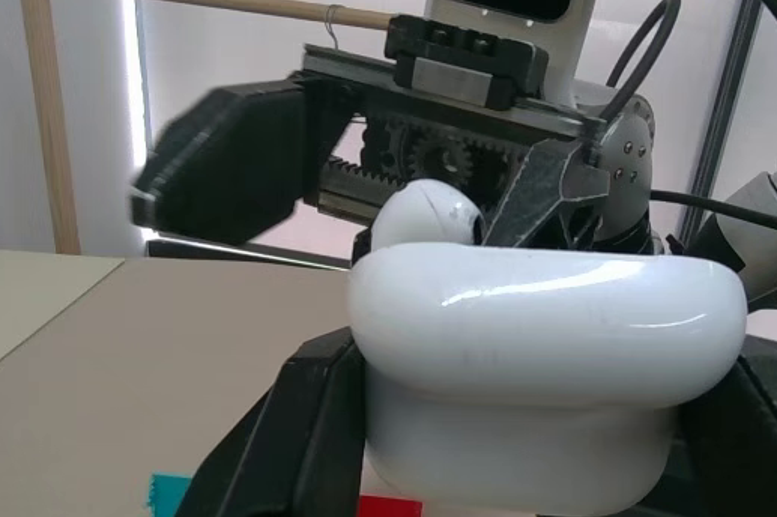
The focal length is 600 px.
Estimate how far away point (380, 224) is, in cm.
12.6
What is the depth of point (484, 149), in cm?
15.6
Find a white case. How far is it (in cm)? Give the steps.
Location: (540, 379)
Edge pixels: (364, 358), (700, 396)
Size in the image = √((700 − 364)² + (396 − 358)²) = 338 px
Actual size ≈ 4.5 cm
Distance from the camera = focal length × actual size / size in the image = 600 × 4.5 / 338 = 8.0 cm
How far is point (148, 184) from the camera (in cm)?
10.1
